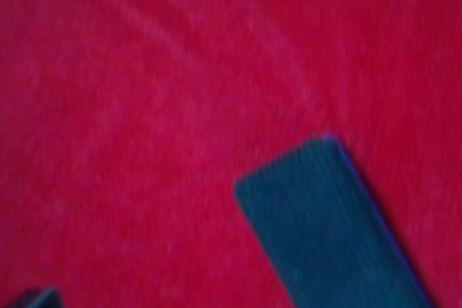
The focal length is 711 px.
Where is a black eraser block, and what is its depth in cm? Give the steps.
Location: (336, 257)
Endpoints: (290, 297), (394, 239)
Apparent span = √((394 - 290)² + (297 - 239)²) = 119 px
Physical span ≈ 5.5 cm
Depth = focal length · physical span / apparent span = 711 · 5.5 / 119 = 32.9 cm
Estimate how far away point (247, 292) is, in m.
0.355
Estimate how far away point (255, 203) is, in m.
0.322
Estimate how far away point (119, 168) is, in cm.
35.5
